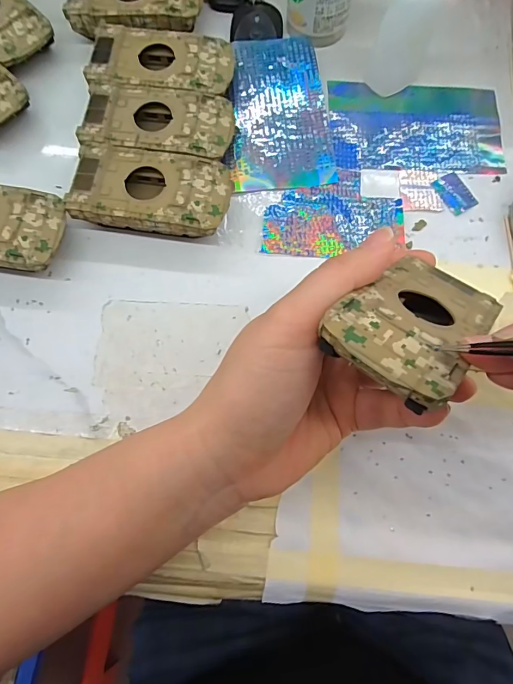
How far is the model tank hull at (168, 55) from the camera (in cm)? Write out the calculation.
Edges: (91, 54), (234, 65)
Real size ≈ 10.0 cm
Size in pixels = √((234 − 91)² + (65 − 54)²) = 143 px
Focal length ≈ 420 px
Depth = focal length × real size ÷ size in pixels = 420 × 10.0 ÷ 143 = 29.4 cm
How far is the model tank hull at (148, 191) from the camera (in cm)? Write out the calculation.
Edges: (72, 179), (229, 203)
Real size ≈ 10.2 cm
Size in pixels = √((229 − 72)² + (203 − 179)²) = 159 px
Depth = focal length × real size ÷ size in pixels = 420 × 10.2 ÷ 159 = 26.9 cm
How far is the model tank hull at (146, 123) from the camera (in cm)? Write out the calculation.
Edges: (86, 111), (235, 128)
Real size ≈ 10.1 cm
Size in pixels = √((235 − 86)² + (128 − 111)²) = 150 px
Depth = focal length × real size ÷ size in pixels = 420 × 10.1 ÷ 150 = 28.3 cm
